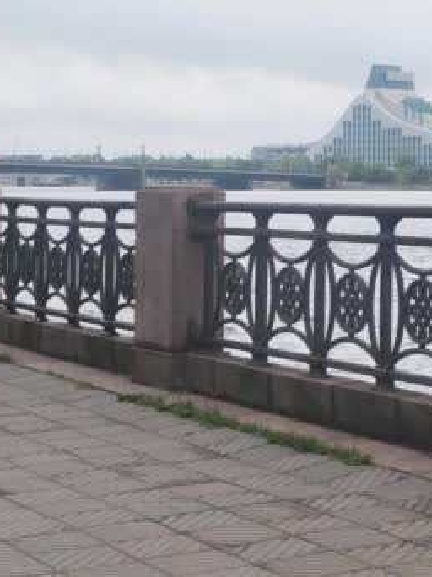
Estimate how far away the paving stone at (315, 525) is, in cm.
605.9
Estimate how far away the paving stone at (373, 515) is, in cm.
618.8
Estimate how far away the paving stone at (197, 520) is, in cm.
615.2
